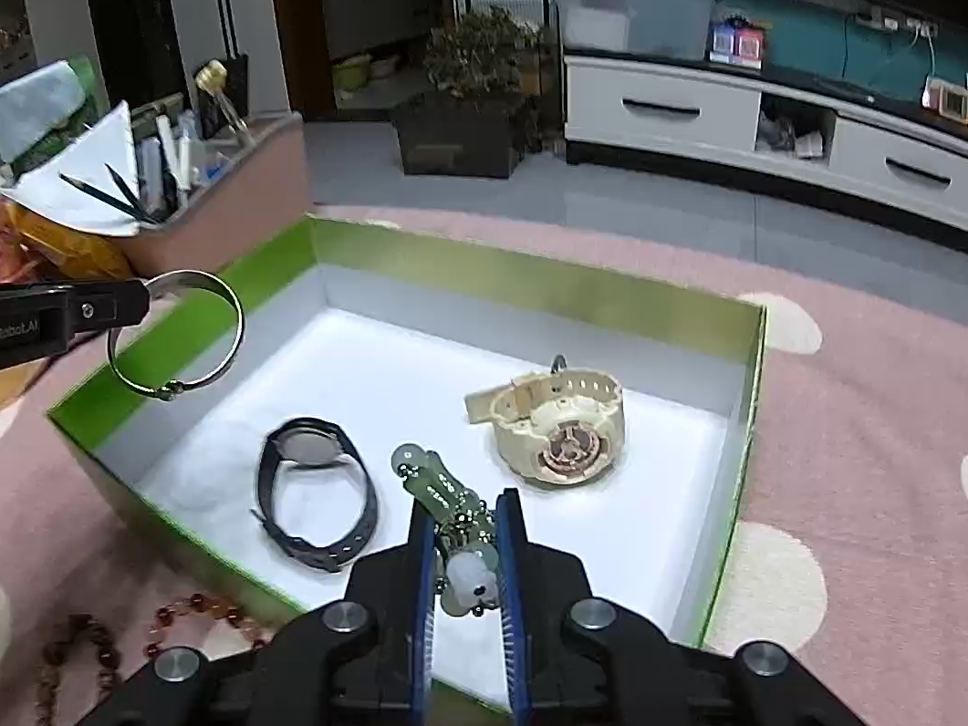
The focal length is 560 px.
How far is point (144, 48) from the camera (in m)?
2.89
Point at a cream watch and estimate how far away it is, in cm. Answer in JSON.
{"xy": [556, 424], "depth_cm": 23.5}
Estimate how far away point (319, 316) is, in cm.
37.5
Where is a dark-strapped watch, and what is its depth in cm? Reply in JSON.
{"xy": [307, 440], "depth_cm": 25.7}
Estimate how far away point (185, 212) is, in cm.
39.3
